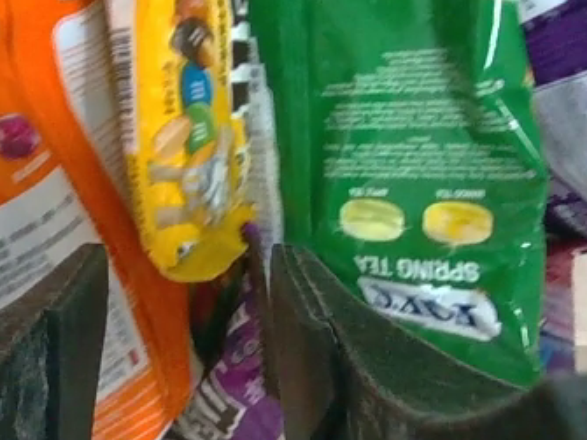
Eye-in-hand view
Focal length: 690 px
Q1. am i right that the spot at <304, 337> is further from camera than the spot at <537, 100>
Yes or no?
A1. No.

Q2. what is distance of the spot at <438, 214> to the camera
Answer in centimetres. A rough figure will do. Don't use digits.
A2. Eighteen centimetres.

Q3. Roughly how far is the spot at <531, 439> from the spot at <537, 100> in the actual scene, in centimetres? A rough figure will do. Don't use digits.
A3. Fifteen centimetres.

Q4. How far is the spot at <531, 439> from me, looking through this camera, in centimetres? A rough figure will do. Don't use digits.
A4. Four centimetres.

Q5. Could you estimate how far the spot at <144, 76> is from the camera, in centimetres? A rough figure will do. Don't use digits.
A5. Sixteen centimetres.

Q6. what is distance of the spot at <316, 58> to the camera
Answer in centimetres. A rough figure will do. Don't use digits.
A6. Eighteen centimetres.

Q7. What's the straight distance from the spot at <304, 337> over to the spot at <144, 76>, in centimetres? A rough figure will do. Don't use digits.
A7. Nine centimetres.

